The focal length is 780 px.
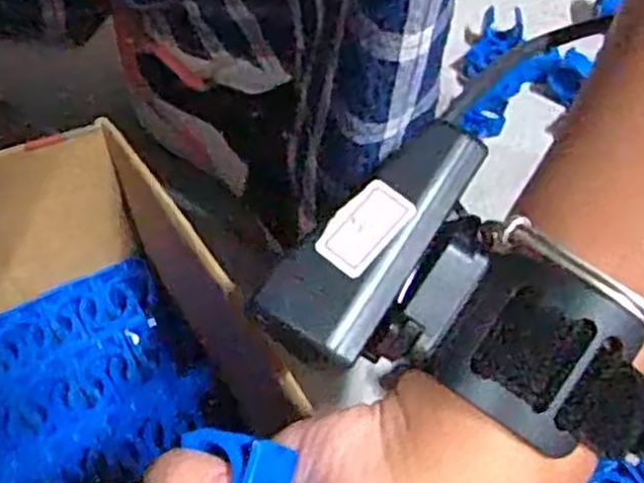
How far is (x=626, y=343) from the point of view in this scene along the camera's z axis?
165mm

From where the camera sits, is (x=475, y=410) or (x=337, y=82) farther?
(x=337, y=82)

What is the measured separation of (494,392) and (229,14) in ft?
0.639

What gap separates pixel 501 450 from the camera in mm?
165

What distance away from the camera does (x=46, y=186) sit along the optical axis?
320mm

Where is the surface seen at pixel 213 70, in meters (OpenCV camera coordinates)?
(-0.048, -0.074, 0.351)

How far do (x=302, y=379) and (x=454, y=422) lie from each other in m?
0.077

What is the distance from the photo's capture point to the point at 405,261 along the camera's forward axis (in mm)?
192

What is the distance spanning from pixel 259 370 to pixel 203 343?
30 millimetres

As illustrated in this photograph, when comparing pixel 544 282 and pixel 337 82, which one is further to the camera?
pixel 337 82

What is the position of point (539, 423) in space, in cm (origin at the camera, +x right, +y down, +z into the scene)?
(4.7, 4.0, 16.4)

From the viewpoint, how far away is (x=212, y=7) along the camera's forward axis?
30.5 centimetres

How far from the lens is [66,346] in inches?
13.76

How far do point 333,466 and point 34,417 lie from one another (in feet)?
0.643

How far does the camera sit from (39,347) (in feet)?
1.152

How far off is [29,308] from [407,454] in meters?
0.245

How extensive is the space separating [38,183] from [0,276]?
5.6 cm

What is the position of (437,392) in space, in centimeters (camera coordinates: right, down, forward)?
(2.8, 3.6, 18.1)

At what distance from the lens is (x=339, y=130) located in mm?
217

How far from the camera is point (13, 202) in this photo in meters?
0.322
